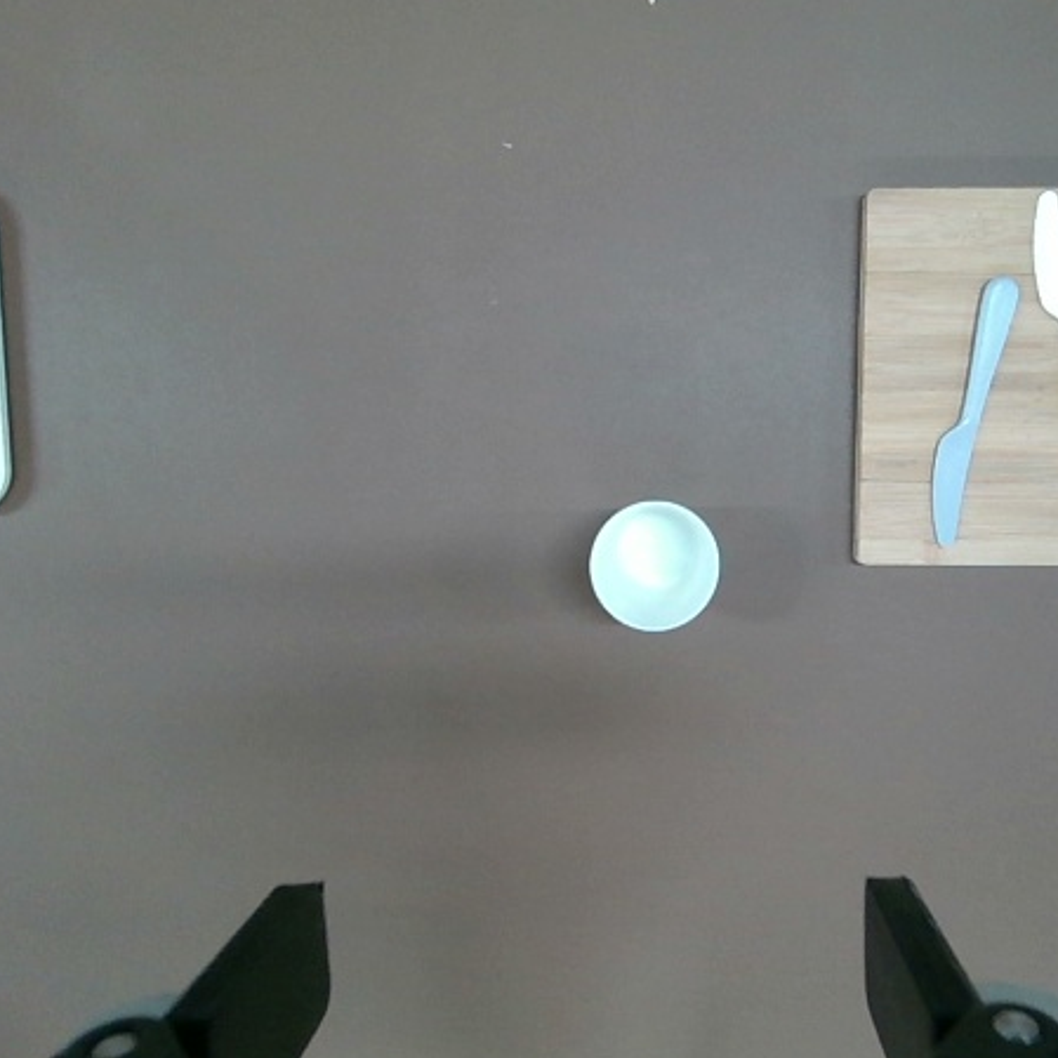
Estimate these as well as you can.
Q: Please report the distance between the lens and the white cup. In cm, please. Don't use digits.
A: Fifty-eight centimetres
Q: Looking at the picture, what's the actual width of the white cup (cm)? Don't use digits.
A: Eight centimetres
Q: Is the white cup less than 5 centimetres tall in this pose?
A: No
